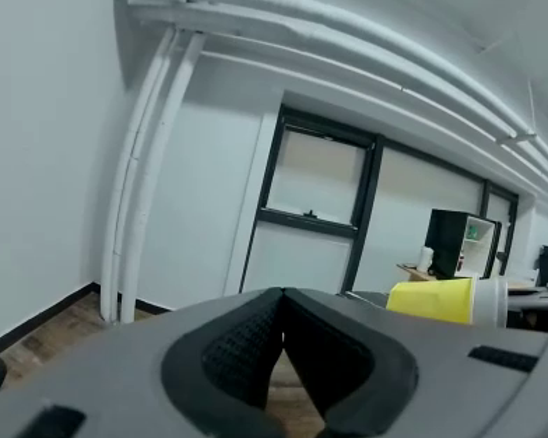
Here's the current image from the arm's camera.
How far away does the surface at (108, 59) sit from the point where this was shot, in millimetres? 876 mm
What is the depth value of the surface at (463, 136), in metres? 1.443 m
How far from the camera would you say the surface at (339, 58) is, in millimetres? 1026 mm
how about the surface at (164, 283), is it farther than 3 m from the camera no
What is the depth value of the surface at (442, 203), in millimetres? 1866 mm
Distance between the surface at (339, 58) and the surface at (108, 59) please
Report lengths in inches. 57.2 in
